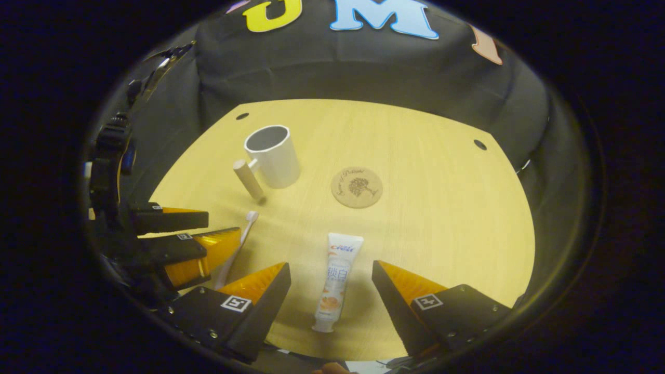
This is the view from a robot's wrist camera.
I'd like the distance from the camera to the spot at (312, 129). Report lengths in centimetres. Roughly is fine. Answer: The camera is 41 centimetres from the spot at (312, 129).
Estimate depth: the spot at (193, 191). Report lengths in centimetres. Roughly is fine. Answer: The camera is 29 centimetres from the spot at (193, 191).
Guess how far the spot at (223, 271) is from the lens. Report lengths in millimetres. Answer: 185 millimetres from the camera.
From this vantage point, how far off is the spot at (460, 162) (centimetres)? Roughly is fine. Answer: Depth: 32 centimetres.
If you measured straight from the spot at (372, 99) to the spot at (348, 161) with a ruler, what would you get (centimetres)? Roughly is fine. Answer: About 37 centimetres apart.
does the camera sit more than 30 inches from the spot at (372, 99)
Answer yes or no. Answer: No
